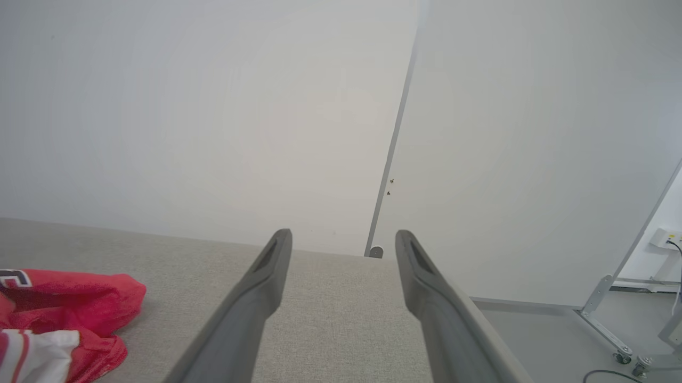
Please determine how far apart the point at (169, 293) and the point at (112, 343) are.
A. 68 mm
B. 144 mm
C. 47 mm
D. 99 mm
D
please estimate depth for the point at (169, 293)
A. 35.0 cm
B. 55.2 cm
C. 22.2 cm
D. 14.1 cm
A
